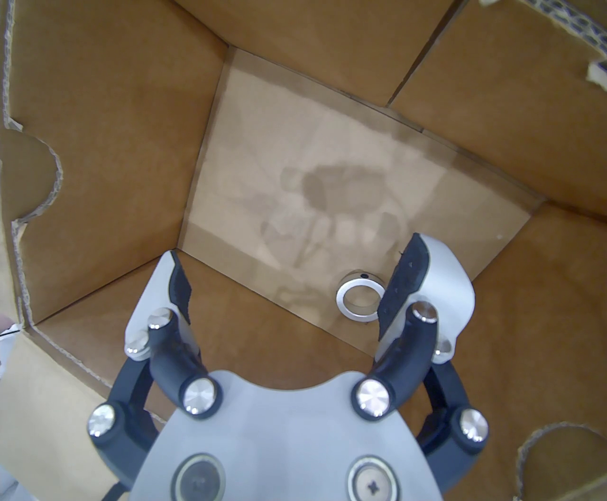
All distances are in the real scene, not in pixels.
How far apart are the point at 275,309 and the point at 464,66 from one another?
0.25 m

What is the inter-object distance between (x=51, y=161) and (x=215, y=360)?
6.68 inches

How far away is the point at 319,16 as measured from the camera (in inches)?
3.63

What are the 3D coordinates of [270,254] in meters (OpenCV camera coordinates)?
(-0.027, 0.013, 0.245)

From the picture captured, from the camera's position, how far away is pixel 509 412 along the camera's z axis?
0.12 metres

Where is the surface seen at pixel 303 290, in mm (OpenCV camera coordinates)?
(9, 53, 249)

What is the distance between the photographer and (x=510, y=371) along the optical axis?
12.9cm

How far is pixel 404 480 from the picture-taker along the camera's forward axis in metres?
0.04

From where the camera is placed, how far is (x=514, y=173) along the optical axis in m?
0.16

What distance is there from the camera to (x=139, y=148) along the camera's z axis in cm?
16.1

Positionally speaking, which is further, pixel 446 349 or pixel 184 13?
pixel 184 13

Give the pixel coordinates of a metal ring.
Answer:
(357,301)

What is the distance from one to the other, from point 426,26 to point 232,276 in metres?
0.26

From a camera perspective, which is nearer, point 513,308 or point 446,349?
point 446,349

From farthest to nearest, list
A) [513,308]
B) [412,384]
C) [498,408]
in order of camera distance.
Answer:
1. [513,308]
2. [498,408]
3. [412,384]

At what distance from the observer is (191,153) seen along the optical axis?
8.50 inches

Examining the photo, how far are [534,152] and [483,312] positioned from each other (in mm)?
127

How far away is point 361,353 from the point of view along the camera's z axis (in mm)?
254
